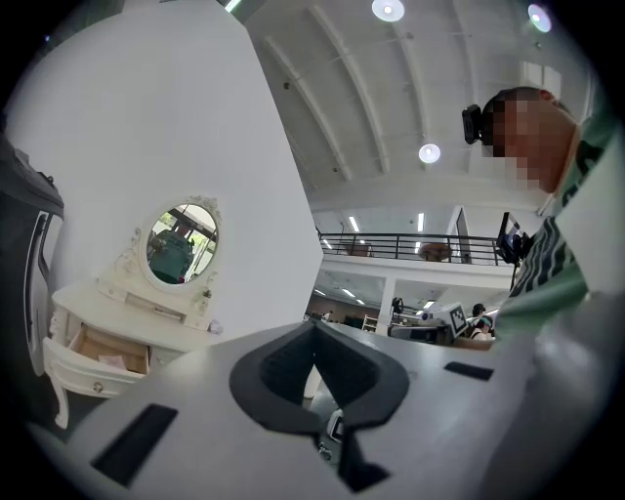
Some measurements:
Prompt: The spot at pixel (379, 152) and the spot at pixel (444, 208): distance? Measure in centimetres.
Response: 292 cm.

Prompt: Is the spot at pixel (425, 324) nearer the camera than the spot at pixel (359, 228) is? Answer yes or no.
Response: Yes.

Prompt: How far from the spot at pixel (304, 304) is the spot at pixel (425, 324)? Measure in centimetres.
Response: 182 cm.

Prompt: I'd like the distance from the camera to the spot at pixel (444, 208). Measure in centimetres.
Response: 391 cm.

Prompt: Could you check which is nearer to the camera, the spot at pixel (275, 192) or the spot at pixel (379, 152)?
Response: The spot at pixel (275, 192).

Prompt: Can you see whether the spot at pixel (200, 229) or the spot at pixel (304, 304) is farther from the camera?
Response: The spot at pixel (304, 304).

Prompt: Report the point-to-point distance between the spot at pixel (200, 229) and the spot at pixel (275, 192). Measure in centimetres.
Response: 82 cm.

